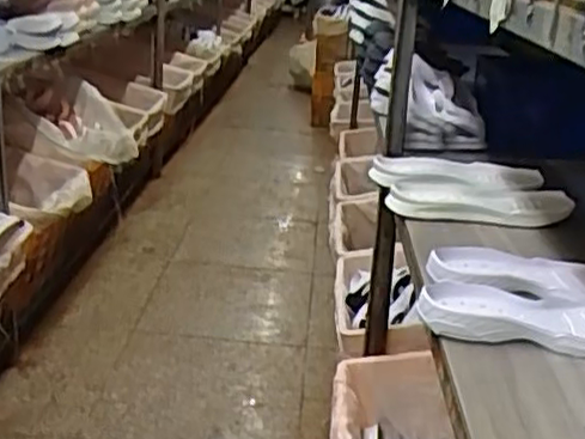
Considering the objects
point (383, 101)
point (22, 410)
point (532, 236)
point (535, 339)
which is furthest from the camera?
point (22, 410)

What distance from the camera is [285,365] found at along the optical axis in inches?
104.76

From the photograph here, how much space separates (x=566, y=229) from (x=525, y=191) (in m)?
0.10

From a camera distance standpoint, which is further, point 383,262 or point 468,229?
point 383,262

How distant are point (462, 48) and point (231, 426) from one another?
1.50 m

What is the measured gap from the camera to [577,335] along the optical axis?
875 millimetres

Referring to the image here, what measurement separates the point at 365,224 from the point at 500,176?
1.16 m

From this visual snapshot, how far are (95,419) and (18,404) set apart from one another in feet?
0.74

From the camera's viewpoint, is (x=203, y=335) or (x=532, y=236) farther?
(x=203, y=335)

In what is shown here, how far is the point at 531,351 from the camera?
0.86m

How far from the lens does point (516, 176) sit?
1.44 meters

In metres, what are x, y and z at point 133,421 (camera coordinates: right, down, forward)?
(-0.484, 0.616, 2.383)

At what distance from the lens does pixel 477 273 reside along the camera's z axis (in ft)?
3.24

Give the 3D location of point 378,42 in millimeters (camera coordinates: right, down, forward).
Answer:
(265, -544, 2371)

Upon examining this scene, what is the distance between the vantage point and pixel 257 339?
2762 millimetres

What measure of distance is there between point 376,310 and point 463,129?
18.31 inches

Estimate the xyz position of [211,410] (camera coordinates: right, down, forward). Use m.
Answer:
(-0.248, 0.586, 2.388)

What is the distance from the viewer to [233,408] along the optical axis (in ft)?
8.05

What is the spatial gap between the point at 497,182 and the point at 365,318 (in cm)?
57.7

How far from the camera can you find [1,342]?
7.417 feet

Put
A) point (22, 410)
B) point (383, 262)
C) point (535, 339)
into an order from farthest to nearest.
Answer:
point (22, 410) → point (383, 262) → point (535, 339)

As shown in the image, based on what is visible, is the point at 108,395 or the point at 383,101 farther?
the point at 108,395

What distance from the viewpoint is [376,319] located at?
1.80 m
